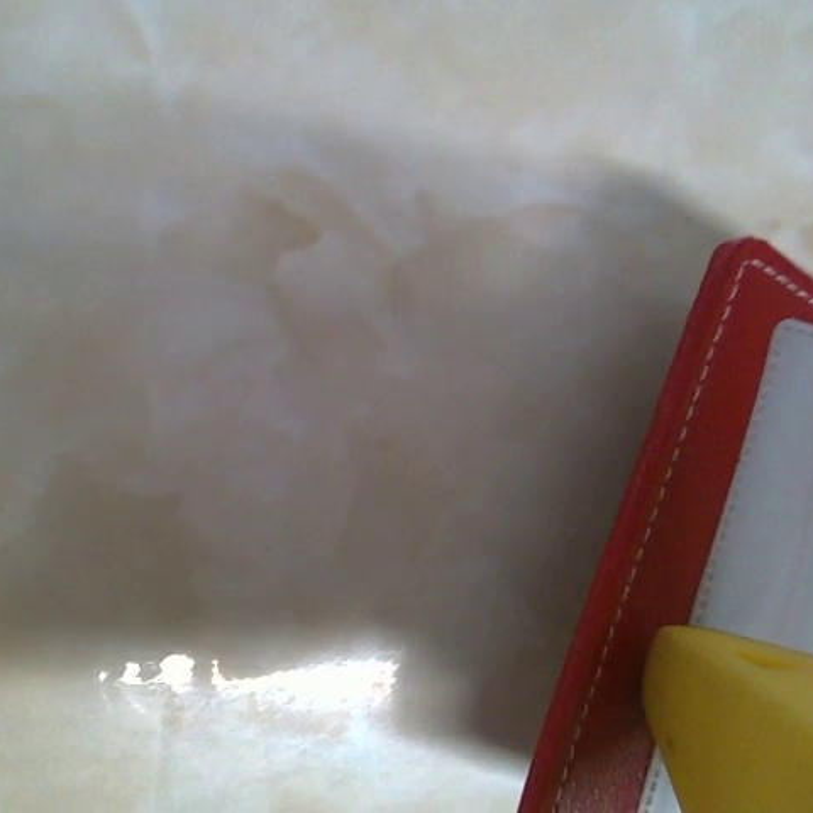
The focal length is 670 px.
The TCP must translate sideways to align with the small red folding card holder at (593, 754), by 40 millimetres to the right.
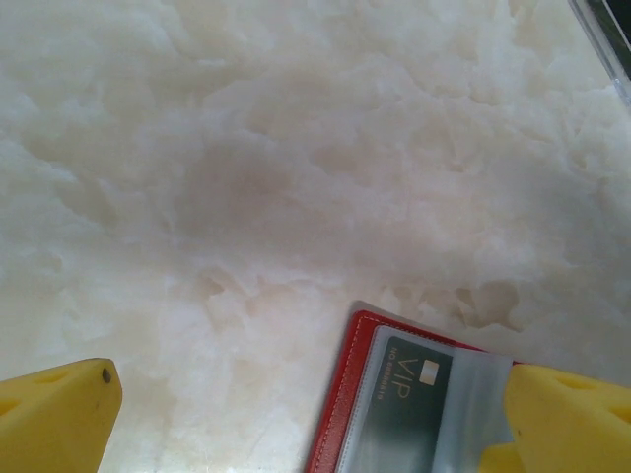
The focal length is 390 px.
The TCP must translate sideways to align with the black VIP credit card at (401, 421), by 43 millimetres to the right.
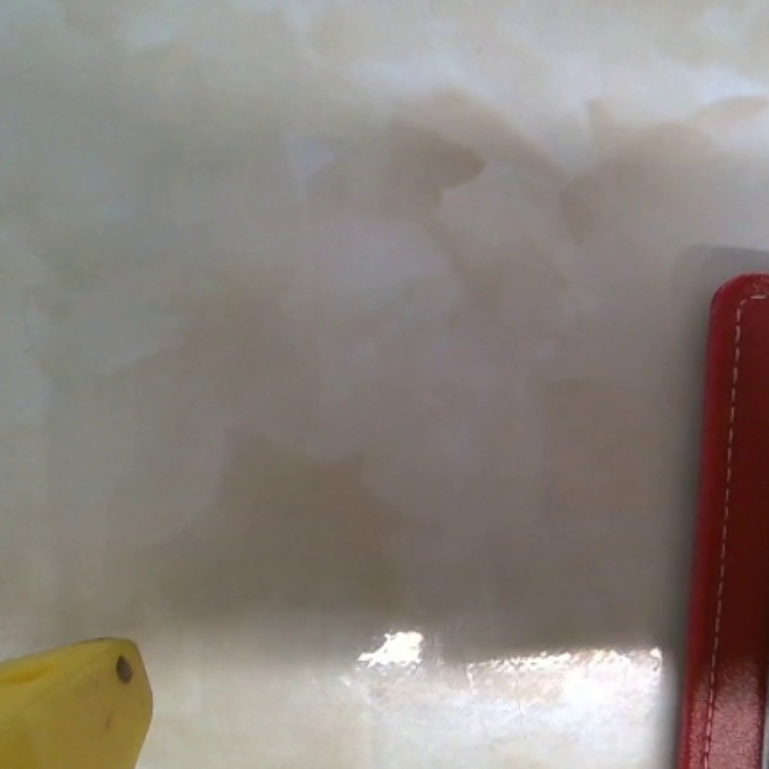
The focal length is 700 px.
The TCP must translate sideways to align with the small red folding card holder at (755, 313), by 38 millimetres to the right.
